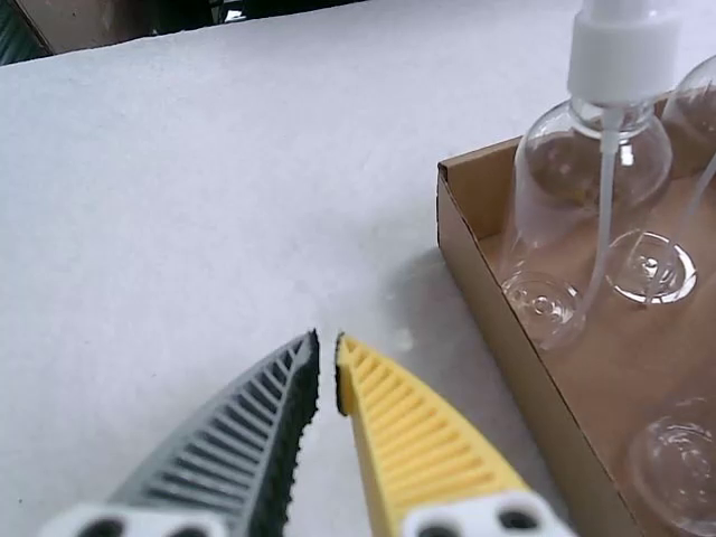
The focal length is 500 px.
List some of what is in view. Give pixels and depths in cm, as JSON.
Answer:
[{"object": "topped bottle", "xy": [582, 168], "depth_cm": 14.1}, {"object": "box wall", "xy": [492, 324], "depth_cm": 18.9}]

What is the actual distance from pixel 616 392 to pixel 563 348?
0.025 meters

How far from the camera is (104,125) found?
0.332m

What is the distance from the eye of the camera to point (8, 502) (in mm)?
190

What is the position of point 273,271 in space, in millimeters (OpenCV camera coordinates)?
(-41, 1, 243)

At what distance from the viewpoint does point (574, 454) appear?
0.483 feet

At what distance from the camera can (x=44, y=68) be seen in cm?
38.8

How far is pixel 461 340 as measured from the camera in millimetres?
211

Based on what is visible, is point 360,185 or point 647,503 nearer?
point 647,503

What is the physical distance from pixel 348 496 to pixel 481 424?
55 millimetres

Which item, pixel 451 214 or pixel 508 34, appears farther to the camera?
pixel 508 34

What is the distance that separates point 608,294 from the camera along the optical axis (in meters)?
0.220

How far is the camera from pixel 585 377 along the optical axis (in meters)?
0.202

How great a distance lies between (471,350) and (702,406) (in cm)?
8.7

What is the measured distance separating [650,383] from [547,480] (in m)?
0.061

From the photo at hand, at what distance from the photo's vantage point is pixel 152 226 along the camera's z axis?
10.65 inches

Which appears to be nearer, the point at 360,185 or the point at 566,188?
the point at 566,188

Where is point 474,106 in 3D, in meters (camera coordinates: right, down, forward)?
(0.069, -0.097, 0.302)
